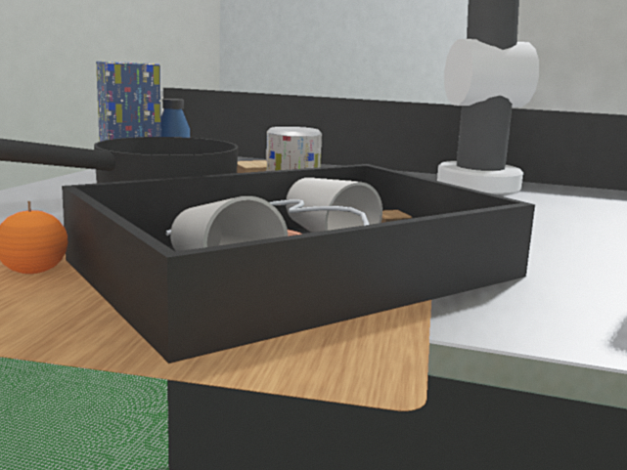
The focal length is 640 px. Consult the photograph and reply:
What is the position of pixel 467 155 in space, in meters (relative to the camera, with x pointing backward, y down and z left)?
(-1.086, -0.134, -0.260)

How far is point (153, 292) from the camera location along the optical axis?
1.464 ft

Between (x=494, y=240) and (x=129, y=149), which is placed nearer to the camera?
(x=494, y=240)

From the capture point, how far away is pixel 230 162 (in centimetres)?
75.9

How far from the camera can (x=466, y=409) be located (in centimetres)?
133.9

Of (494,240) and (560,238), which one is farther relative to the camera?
(560,238)

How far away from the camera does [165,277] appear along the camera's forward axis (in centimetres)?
42.3

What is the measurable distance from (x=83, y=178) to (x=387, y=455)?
867 millimetres

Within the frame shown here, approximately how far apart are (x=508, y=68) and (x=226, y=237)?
633mm

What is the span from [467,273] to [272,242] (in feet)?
0.72

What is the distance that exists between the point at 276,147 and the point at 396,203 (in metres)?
0.18

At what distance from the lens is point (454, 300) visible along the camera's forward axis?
577 mm

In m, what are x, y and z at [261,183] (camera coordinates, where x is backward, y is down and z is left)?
(-0.738, -0.059, 0.059)

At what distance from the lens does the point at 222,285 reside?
1.464 ft

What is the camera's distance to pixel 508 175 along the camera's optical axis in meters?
1.06

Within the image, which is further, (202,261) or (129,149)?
(129,149)

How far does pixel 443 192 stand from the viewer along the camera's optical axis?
2.349 feet

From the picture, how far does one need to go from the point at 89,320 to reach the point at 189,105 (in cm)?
92.1

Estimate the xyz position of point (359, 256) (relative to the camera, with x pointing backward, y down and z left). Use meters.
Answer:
(-0.513, 0.017, -0.037)

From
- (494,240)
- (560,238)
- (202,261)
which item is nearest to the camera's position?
(202,261)

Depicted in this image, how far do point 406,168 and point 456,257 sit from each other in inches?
27.23

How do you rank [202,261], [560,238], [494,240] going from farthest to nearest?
[560,238] > [494,240] > [202,261]

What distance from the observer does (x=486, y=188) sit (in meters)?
1.05
